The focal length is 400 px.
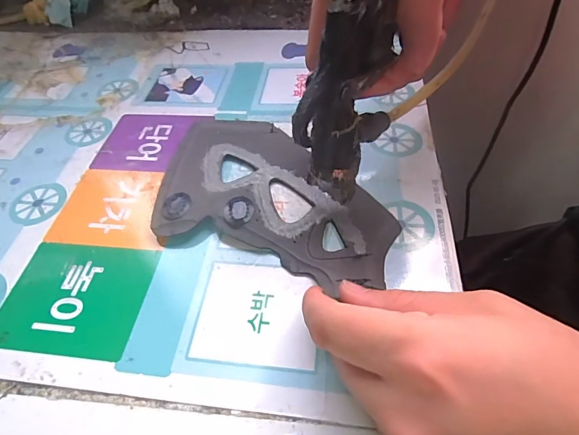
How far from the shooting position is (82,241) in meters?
0.265

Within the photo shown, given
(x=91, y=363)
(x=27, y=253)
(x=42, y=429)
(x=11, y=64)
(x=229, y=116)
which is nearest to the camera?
(x=42, y=429)

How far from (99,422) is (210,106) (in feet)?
0.850

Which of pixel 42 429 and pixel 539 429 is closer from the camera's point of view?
pixel 539 429

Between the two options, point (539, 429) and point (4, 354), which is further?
point (4, 354)

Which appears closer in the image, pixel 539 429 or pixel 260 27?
pixel 539 429

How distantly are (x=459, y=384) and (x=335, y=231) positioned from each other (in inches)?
5.39

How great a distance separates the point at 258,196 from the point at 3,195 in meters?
0.197

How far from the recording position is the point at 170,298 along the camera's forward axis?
0.236 m

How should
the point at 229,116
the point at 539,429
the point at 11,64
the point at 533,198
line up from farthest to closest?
the point at 533,198 > the point at 11,64 > the point at 229,116 > the point at 539,429

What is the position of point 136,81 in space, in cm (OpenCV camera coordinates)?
(-15.3, -13.5, 39.3)

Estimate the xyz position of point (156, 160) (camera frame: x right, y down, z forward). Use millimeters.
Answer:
(-105, -45, 313)

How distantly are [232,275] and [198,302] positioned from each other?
0.026 meters

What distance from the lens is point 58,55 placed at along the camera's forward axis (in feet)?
1.434

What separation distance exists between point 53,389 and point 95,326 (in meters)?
0.036

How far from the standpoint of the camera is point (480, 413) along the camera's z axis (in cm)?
12.8

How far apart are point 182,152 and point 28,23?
36.4cm

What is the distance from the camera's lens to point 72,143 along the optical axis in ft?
1.094

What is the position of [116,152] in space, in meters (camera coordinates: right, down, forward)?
(-0.141, -0.053, 0.321)

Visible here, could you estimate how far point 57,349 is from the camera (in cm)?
21.8

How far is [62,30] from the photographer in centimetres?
47.9

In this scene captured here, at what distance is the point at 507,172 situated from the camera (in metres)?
0.757

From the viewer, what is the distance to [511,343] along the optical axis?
0.142 metres
